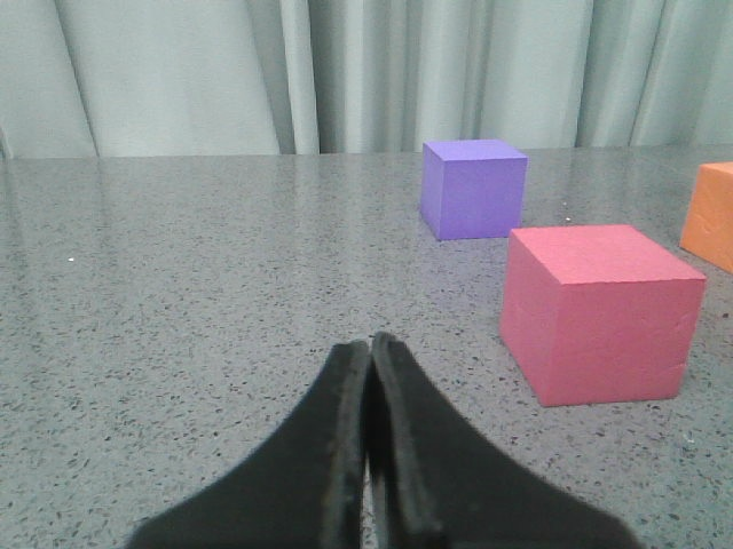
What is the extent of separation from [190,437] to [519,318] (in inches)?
5.97

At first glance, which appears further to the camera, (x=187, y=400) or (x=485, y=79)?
(x=485, y=79)

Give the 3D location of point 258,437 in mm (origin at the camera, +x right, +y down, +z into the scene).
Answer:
(-43, 74, 221)

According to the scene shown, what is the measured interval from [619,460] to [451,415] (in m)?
0.158

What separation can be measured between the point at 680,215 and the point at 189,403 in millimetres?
408

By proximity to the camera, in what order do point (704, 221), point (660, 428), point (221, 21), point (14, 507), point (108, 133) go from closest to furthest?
point (14, 507) → point (660, 428) → point (704, 221) → point (221, 21) → point (108, 133)

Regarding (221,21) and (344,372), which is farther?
(221,21)

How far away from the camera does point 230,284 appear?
0.342 meters

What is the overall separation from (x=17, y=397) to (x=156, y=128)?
16.75 inches

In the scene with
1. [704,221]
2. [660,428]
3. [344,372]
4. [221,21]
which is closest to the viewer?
[344,372]

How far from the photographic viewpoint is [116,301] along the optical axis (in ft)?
1.056

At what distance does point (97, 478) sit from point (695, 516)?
0.679 ft

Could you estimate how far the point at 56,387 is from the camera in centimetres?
25.1

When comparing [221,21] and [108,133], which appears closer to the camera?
[221,21]

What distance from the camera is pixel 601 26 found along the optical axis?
2.134 feet

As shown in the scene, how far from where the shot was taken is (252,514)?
0.200 feet

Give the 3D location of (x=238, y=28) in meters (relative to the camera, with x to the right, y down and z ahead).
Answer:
(-0.132, -0.227, 0.579)

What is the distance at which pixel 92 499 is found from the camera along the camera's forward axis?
0.194 meters

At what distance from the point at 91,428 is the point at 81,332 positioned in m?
0.081

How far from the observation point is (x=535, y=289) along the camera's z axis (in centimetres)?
24.1

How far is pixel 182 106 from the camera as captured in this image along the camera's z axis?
60.7cm

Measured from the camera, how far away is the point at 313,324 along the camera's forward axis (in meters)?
0.299

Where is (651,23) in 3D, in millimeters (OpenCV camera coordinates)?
(317, -252, 633)
